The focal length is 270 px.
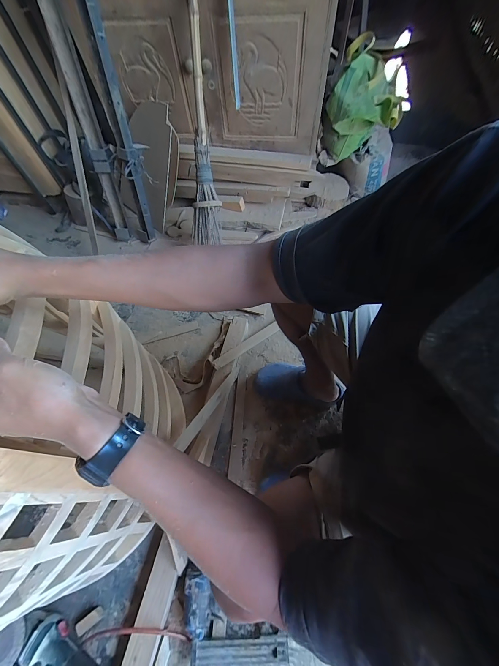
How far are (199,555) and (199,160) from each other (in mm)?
1035

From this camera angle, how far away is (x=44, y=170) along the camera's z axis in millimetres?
1118

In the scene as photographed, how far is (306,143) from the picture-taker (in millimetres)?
1043

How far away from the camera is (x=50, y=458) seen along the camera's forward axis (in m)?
0.275

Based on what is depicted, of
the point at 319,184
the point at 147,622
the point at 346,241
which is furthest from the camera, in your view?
the point at 319,184

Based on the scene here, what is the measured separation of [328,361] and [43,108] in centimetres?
140.2

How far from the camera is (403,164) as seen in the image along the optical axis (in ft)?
4.285

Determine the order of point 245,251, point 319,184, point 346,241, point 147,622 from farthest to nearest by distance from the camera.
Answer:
point 319,184 → point 147,622 → point 245,251 → point 346,241

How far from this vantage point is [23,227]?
4.117ft

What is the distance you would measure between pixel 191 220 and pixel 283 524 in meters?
1.145

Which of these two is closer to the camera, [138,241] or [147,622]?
[147,622]

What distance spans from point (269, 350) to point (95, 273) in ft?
2.186

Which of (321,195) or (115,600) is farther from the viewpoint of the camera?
(321,195)

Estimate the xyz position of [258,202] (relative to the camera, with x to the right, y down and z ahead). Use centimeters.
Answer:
(3.9, -53.4, 111.7)

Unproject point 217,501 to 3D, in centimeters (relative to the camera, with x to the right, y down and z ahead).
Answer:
(-3.0, 15.8, 25.6)

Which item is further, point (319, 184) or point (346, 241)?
point (319, 184)

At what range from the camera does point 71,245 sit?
3.887 feet

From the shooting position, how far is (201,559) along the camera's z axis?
24.0cm

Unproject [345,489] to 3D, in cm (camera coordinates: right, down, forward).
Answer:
(13.3, 21.5, 37.7)

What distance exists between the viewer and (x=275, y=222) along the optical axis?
1124 mm

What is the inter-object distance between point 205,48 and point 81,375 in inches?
42.19

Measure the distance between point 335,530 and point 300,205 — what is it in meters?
1.177

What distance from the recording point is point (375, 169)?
42.26 inches
